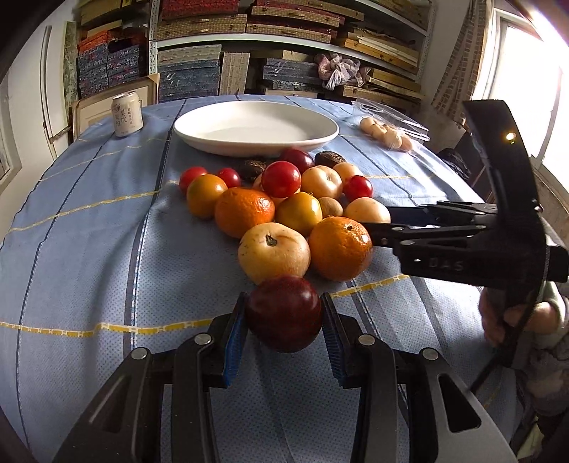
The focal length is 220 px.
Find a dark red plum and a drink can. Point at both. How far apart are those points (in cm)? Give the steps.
Dark red plum: at (283, 313), depth ≈ 9.2 cm
Drink can: at (126, 113), depth ≈ 27.9 cm
Gap in the image plane ≈ 41.1 cm
Depth gap = 27.9 − 9.2 = 18.7 cm
Distance = √(gap in the image plane² + depth gap²) = √(41.1² + 18.7²) = 45.2 cm
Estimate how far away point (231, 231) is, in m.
0.152
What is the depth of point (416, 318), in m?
0.144
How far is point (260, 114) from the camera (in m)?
0.377
